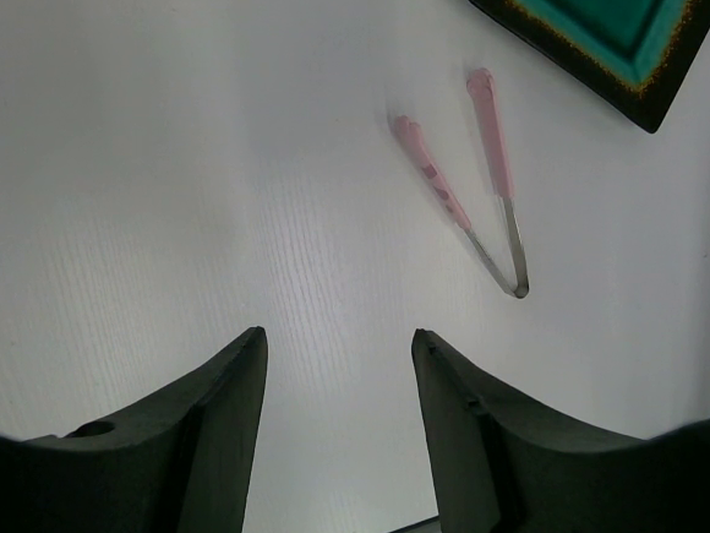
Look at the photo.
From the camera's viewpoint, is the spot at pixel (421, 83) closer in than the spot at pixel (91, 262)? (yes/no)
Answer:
no
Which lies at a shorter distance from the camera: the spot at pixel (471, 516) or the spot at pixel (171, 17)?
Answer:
spot at pixel (471, 516)
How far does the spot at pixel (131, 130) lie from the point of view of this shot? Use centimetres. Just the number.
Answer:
29.7
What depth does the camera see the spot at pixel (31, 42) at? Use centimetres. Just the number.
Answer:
27.4
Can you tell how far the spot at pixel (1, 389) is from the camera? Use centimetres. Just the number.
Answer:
30.0
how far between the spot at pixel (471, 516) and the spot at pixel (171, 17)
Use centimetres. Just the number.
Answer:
31.7
